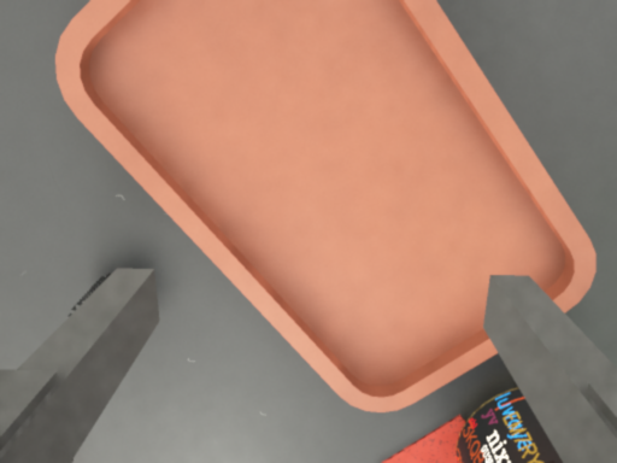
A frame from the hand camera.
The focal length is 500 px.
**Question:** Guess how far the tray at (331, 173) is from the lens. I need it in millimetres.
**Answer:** 175 millimetres, roughly.

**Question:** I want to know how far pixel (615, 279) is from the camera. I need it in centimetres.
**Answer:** Looks like 19.1 centimetres.

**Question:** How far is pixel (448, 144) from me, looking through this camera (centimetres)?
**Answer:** Its depth is about 17.0 centimetres.

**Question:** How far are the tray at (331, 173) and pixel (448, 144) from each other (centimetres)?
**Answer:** 4.1 centimetres or so.

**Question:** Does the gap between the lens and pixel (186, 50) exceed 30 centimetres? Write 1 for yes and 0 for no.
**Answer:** 0

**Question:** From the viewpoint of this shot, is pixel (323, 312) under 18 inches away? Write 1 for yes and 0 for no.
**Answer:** 1

